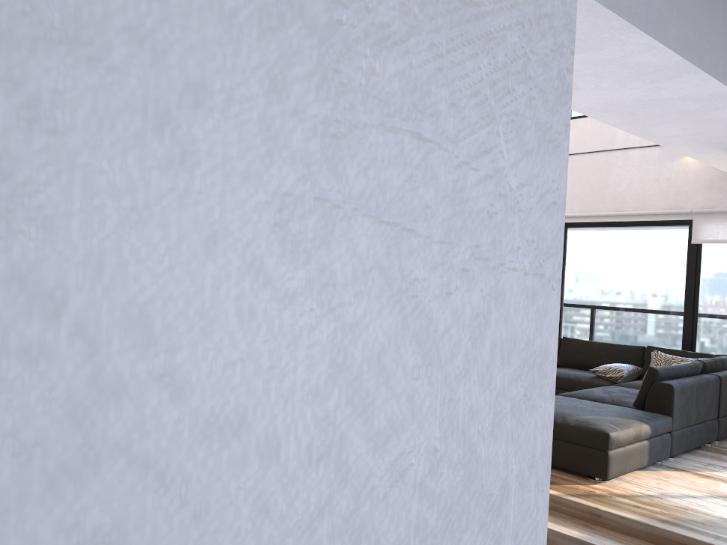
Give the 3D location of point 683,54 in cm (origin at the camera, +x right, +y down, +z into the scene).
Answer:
(104, -71, 219)

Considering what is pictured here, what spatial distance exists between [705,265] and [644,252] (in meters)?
0.66

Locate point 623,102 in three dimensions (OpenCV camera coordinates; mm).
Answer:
(1069, -698, 2743)

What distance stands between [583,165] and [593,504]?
5.05 m

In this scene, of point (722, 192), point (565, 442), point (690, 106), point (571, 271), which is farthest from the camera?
point (571, 271)

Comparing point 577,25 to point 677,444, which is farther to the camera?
point 677,444

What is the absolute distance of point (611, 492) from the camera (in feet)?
13.6

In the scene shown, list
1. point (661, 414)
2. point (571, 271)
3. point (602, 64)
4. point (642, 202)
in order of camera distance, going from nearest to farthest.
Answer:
1. point (602, 64)
2. point (661, 414)
3. point (642, 202)
4. point (571, 271)

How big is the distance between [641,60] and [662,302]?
572cm

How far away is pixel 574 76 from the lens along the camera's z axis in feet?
8.01

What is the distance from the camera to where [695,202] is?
23.1 feet

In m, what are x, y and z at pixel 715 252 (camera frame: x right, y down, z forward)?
(3.68, -0.21, 6.96)

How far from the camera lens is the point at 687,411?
5.19 metres

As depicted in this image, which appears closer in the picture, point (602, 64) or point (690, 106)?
point (602, 64)

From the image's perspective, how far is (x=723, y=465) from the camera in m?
4.96

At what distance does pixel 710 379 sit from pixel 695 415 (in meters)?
0.42

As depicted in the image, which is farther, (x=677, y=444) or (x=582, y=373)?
(x=582, y=373)

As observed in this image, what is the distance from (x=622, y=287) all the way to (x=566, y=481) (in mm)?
3910

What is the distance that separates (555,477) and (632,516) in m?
0.71

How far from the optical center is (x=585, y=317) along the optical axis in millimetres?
7985

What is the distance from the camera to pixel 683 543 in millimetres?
3500

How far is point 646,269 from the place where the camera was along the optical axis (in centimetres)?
748

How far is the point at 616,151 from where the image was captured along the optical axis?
771cm
